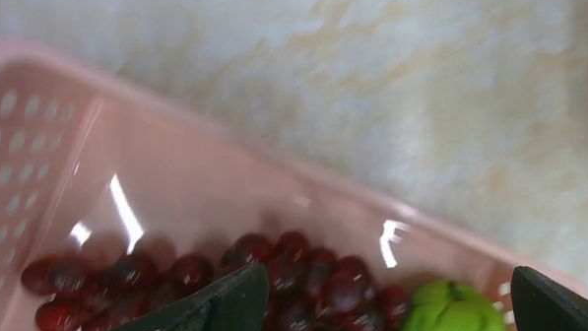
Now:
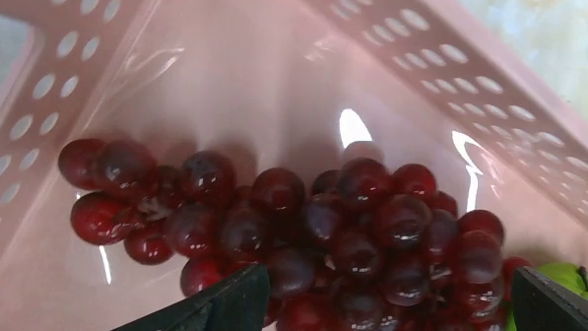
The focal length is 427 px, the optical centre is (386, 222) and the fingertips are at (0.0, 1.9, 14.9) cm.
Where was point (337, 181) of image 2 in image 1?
[233, 255]
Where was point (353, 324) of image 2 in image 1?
out of view
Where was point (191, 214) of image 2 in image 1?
[126, 301]
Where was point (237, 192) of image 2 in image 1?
[160, 278]
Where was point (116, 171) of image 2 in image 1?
[65, 279]
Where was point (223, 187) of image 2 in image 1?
[147, 276]
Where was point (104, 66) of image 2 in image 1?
[46, 206]
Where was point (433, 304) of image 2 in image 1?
out of view
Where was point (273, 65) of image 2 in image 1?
[177, 179]
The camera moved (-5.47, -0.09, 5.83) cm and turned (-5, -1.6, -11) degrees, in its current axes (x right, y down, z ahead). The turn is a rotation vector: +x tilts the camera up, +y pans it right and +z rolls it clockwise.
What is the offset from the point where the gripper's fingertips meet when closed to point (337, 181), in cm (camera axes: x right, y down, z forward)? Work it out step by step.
Same point in image 1: (233, 255)
Lens distortion: small
With the camera's turn undone = (233, 255) rotated by (5, 1.6, 11) degrees = (246, 189)
Parallax in x = 246 - 337 = -91 px
Pixels from centre = 246 - 386 = -140 px
Depth = (focal length * move right - pixels from centre * move ahead) / parallax = (427 * (-5.47) - (-140) * 5.83) / (-91) = (-2335.69 - (-816.2)) / (-91) = -1519.49 / (-91) = 16.7 cm
Right of the camera = (x - centre x) * depth / focal length = (337 - 386) * 16.7 / 427 = -1.9 cm
Down from the camera = (y - centre y) * depth / focal length = (181 - 222) * 16.7 / 427 = -1.6 cm
From the fingertips = (right, down, depth) - fingertips = (-1.9, -1.6, 16.7) - (0.0, 1.9, 14.9) = (-1.9, -3.5, 1.8) cm
Between the fingers? no
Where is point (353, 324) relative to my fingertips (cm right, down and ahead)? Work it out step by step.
Same point in image 1: out of view, so can't triangulate
Depth ~ 15.1 cm
Right of the camera = (x - centre x) * depth / focal length = (353 - 386) * 15.1 / 427 = -1.2 cm
Down from the camera = (y - centre y) * depth / focal length = (324 - 222) * 15.1 / 427 = 3.6 cm
From the fingertips = (right, down, depth) - fingertips = (-1.2, 3.6, 15.1) - (0.0, 1.9, 14.9) = (-1.2, 1.7, 0.2) cm
Between the fingers? maybe
